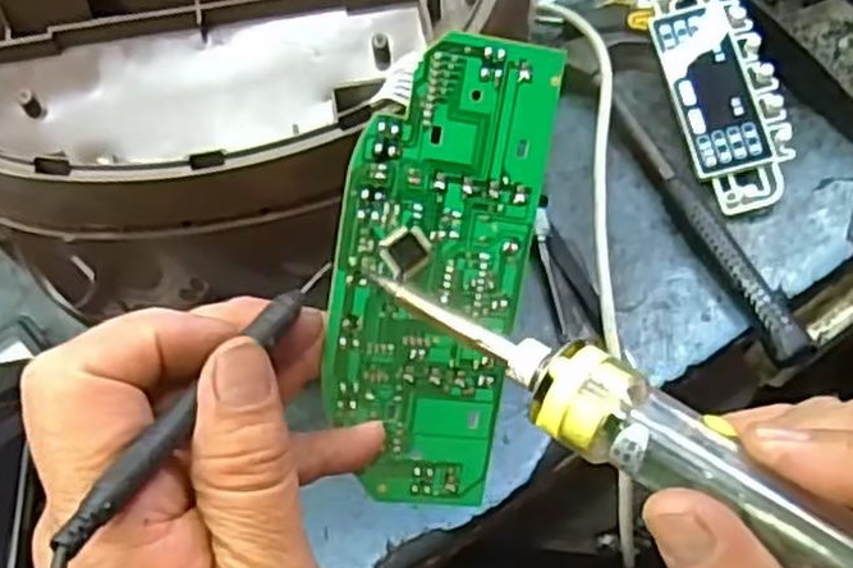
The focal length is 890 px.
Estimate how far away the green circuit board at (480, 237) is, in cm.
28.8
